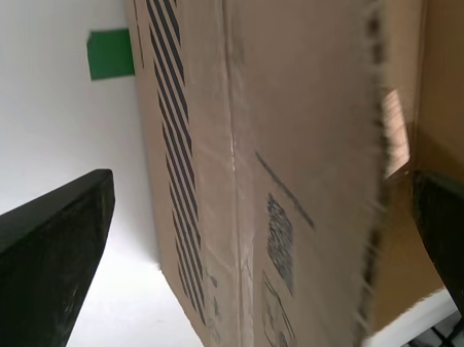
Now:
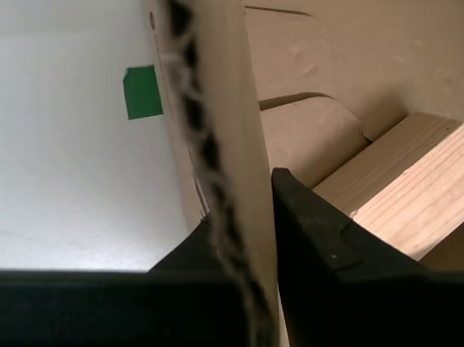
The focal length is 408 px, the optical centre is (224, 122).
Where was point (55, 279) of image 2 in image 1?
on the gripper
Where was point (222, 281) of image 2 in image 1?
on the gripper
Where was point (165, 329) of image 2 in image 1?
on the gripper
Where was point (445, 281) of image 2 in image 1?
on the gripper
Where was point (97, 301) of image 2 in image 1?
on the gripper
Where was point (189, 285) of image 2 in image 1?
on the gripper
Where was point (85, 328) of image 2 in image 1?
on the gripper
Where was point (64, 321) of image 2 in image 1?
on the gripper
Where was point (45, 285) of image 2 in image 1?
on the gripper
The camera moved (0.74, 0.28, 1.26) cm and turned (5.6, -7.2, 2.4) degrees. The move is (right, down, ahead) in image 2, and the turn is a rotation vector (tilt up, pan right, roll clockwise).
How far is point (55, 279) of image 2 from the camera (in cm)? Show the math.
Same point in image 1: it moves with the camera, so can't triangulate
Depth ≈ 3.5 cm
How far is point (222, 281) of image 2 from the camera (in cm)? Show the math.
Same point in image 1: it moves with the camera, so can't triangulate
Depth ≈ 3.4 cm
